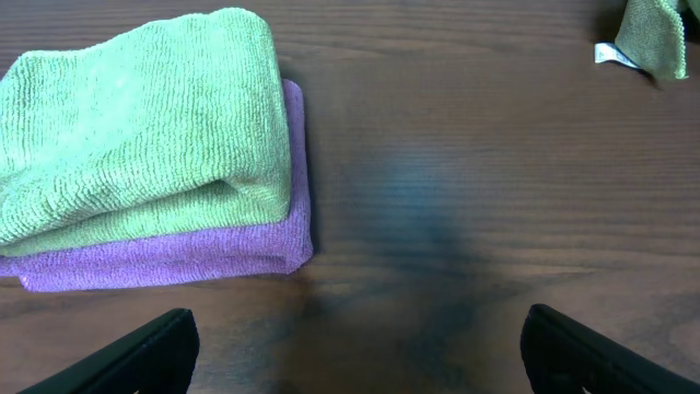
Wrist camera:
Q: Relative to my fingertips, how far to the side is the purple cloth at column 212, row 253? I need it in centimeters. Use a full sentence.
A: The arm's lateral step to align the jaws with the purple cloth at column 212, row 253 is 7 centimeters to the left.
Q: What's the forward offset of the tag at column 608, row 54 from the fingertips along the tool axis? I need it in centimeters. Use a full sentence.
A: Along the tool axis, the tag at column 608, row 54 sits beyond the tool tip by 22 centimeters.
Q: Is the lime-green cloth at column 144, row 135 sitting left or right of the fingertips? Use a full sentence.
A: To reach the lime-green cloth at column 144, row 135, the hand has to go left.
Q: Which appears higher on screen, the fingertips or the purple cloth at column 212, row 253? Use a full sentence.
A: In the image, the purple cloth at column 212, row 253 appears higher than the fingertips.
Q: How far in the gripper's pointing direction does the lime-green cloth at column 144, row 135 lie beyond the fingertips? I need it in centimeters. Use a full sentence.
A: In the gripper's forward direction, the gap from the tips to the lime-green cloth at column 144, row 135 measures 6 centimeters.
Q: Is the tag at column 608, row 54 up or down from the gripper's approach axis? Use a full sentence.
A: To aim directly at the tag at column 608, row 54, the end effector must shift, in its own frame, up.
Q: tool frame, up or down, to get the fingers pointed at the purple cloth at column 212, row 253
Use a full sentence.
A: To aim directly at the purple cloth at column 212, row 253, the end effector must shift, in its own frame, down.
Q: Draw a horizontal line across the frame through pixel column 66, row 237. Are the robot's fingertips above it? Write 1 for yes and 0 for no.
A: 0.
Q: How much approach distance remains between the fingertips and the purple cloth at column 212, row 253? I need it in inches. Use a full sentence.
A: The purple cloth at column 212, row 253 lies ahead of the gripper tips, along the gripper axis, by 3 inches.
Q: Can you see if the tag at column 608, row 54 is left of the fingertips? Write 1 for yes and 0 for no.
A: 0
